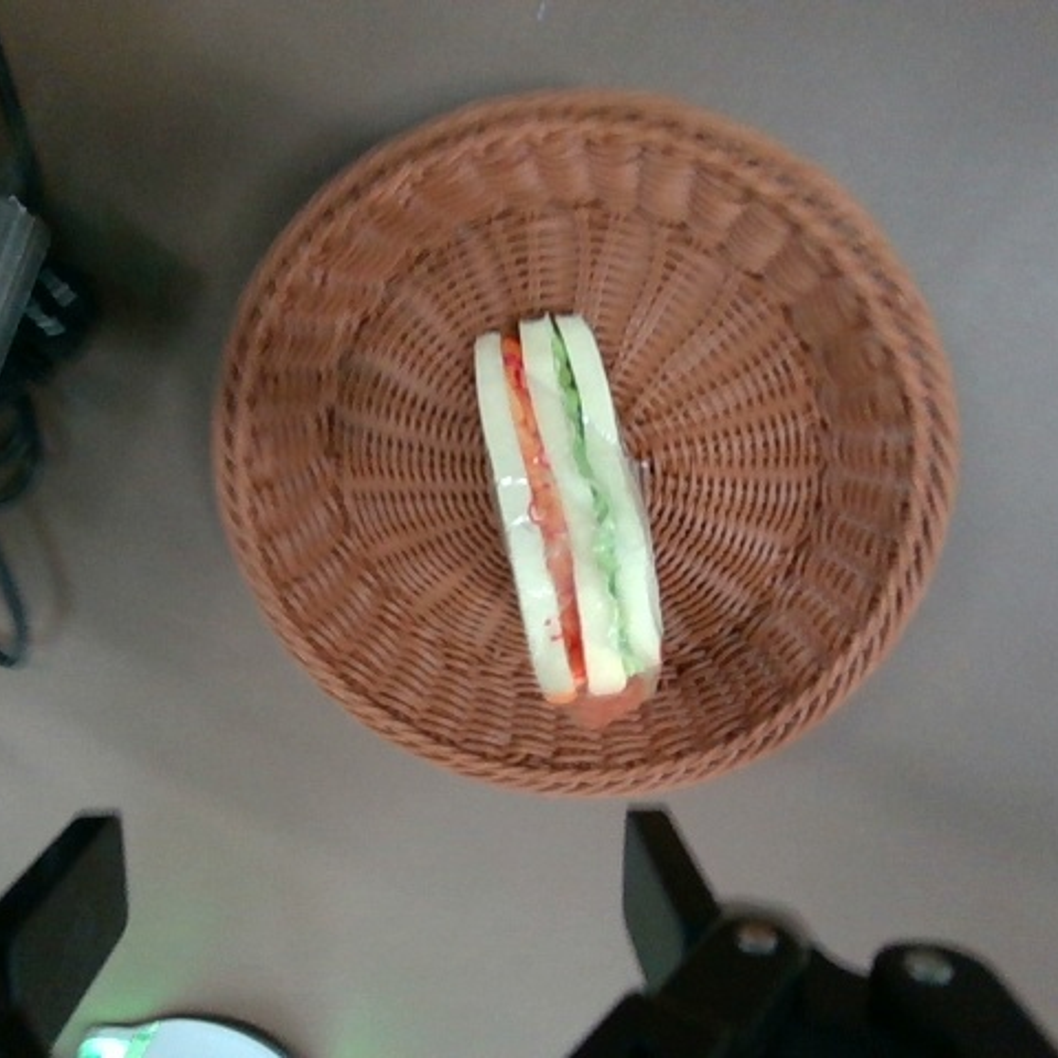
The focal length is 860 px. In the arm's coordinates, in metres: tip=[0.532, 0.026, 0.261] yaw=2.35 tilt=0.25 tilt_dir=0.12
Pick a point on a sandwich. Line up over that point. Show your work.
Sandwich: pixel (571, 510)
Spot straight below the gripper: (526, 518)
Error right in the picture ≈ 0.017 m
Error up in the picture ≈ 0.004 m
Picture right, in the arm's axes = (cos(yaw), sin(yaw)) = (cos(2.35), sin(2.35)) = (-0.703, 0.711)
Picture up, in the arm's axes = (-sin(yaw), cos(yaw)) = (-0.711, -0.703)
Move = error right × picture right + error up × picture up = 0.017 × (-0.703, 0.711) + 0.004 × (-0.711, -0.703) = (-0.015, 0.009) m
New position = tip + move = (0.532, 0.026) + (-0.015, 0.009) = (0.517, 0.035) m
Distance to move = √((-0.015)² + 0.009²) = 0.017 m
Lined up already (within 0.02 m)? 0.017 < 0.02, so yes
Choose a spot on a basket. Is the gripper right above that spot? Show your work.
Basket: pixel (818, 333)
Spot straight below the gripper: (526, 518)
Error right in the picture ≈ 0.111 m
Error up in the picture ≈ 0.062 m
Picture right, in the arm's axes = (cos(yaw), sin(yaw)) = (cos(2.35), sin(2.35)) = (-0.703, 0.711)
Picture up, in the arm's axes = (-sin(yaw), cos(yaw)) = (-0.711, -0.703)
Move = error right × picture right + error up × picture up = 0.111 × (-0.703, 0.711) + 0.062 × (-0.711, -0.703) = (-0.122, 0.035) m
New position = tip + move = (0.532, 0.026) + (-0.122, 0.035) = (0.410, 0.061) m
Distance to move = √((-0.122)² + 0.035²) = 0.127 m
Lined up (within 0.02 m)? 0.127 ≥ 0.02, so no
